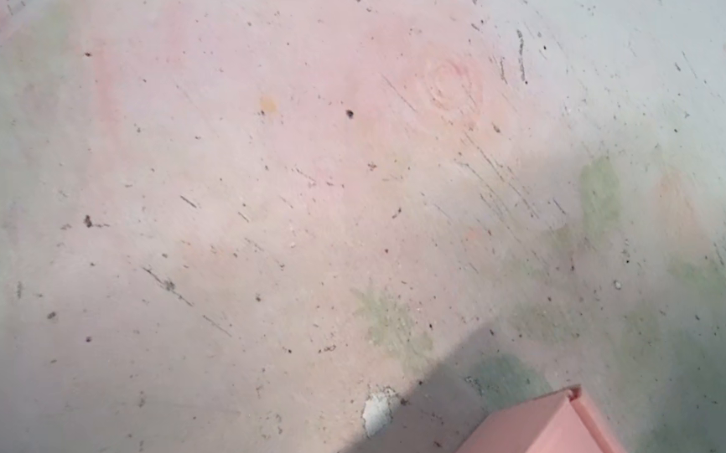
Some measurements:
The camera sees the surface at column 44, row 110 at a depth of 17 cm.
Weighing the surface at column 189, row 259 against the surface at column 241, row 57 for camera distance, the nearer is the surface at column 189, row 259.
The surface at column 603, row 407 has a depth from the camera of 23 cm.
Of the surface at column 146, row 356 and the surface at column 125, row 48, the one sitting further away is the surface at column 125, row 48.
